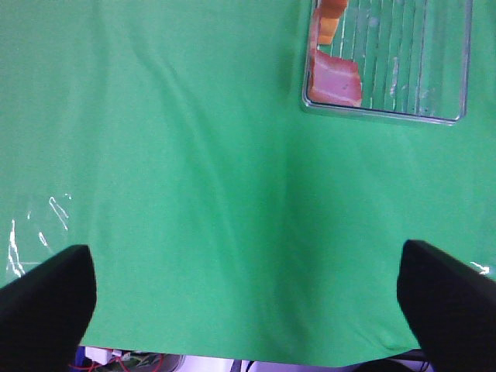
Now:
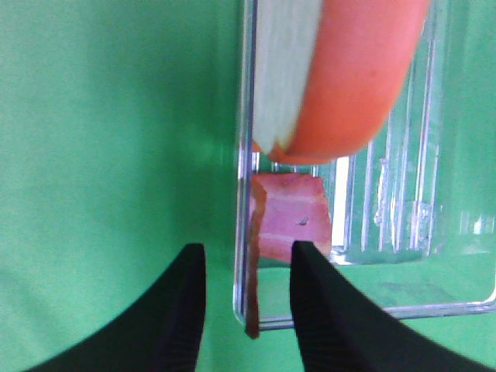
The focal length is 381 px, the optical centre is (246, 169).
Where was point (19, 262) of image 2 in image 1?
[195, 85]
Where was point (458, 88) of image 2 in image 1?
[445, 22]
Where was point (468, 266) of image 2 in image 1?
[456, 134]
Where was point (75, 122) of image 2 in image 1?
[230, 21]
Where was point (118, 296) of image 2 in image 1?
[239, 112]
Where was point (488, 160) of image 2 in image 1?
[468, 68]
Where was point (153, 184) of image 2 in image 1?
[263, 56]
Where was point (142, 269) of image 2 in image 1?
[253, 100]
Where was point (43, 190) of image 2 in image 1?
[211, 52]
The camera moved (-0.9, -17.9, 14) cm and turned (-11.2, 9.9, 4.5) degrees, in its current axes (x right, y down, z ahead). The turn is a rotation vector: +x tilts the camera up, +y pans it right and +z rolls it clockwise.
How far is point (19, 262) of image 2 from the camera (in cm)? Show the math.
Same point in image 1: (195, 85)
Lens distortion: small
Corrected for the turn = (195, 85) rotated by (11.2, -9.9, -4.5) degrees = (109, 4)
Parallax in y = 4 - 262 = -258 px
Pixels from centre = 4 - 169 = -165 px
Depth = (focal length · move down - pixels from centre · move ahead) / parallax = (381 · (-17.9) - (-165) · 14) / (-258) = (-6819.9 - (-2310)) / (-258) = -4509.9 / (-258) = 17.5 cm
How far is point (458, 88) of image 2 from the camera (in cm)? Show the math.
Same point in image 1: (445, 22)
Lens distortion: small
Corrected for the turn = (445, 22) rotated by (11.2, -9.9, -4.5) degrees = (368, -71)
Parallax in y = -71 - 88 = -159 px
Pixels from centre = -71 - 169 = -240 px
Depth = (focal length · move down - pixels from centre · move ahead) / parallax = (381 · (-17.9) - (-240) · 14) / (-159) = (-6819.9 - (-3360)) / (-159) = -3459.9 / (-159) = 21.8 cm
